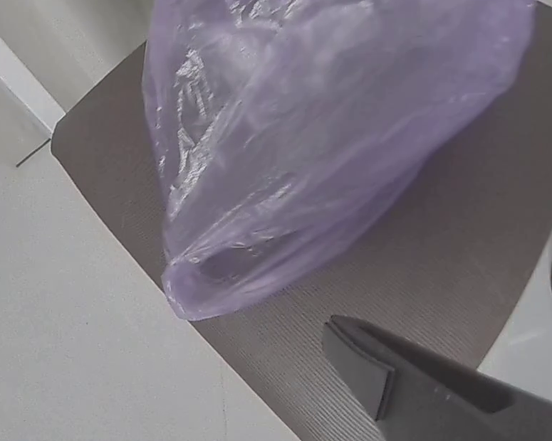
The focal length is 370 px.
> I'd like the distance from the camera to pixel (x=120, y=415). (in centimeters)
About 59.6 centimeters.
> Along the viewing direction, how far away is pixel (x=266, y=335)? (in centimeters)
About 20.3 centimeters.
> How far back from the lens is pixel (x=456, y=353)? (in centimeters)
About 19.6 centimeters.
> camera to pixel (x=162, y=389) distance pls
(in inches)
About 24.1 inches.
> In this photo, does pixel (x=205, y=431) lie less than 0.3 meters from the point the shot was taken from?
No.
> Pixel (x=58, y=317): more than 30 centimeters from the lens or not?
Yes.
